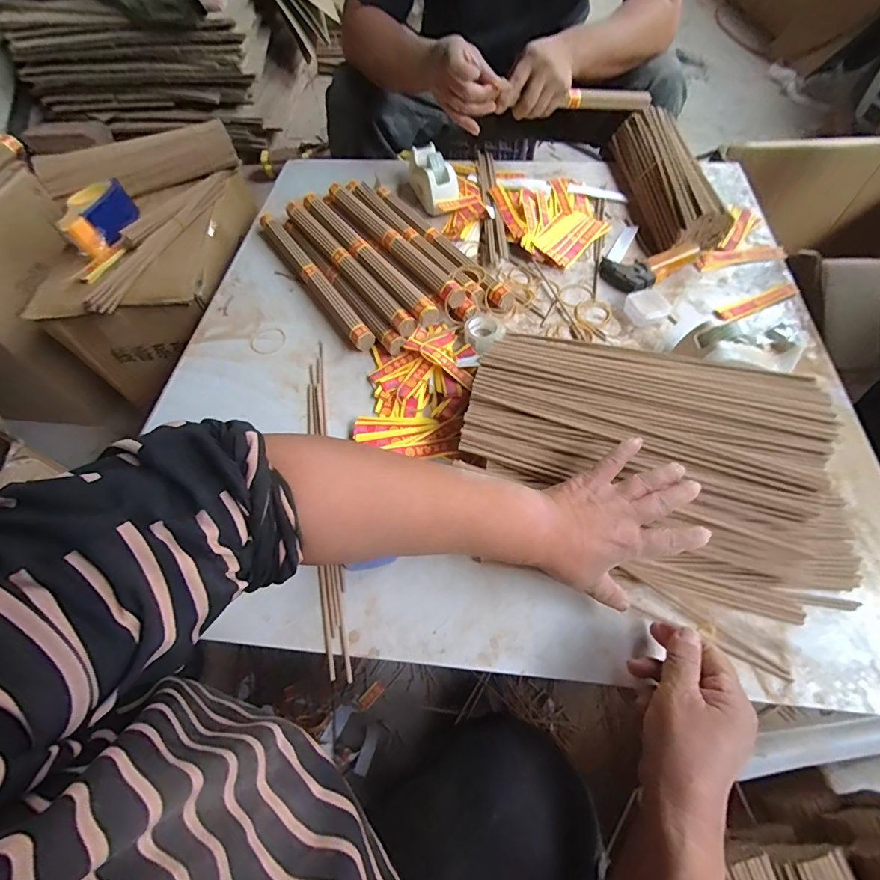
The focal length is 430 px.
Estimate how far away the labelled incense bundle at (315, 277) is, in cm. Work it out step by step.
Edge pixels: (261, 217), (370, 349)
Real span ~ 23.9 cm
Span in the image = sqrt((370 - 261)**2 + (349 - 217)**2) = 171 px
Depth = focal length * real span / span in the image = 430 * 23.9 / 171 = 60.1 cm
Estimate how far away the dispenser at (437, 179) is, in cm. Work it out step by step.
Edge pixels: (423, 147), (444, 213)
Real span ~ 11.1 cm
Span in the image = sqrt((444 - 423)**2 + (213 - 147)**2) = 69 px
Depth = focal length * real span / span in the image = 430 * 11.1 / 69 = 69.2 cm
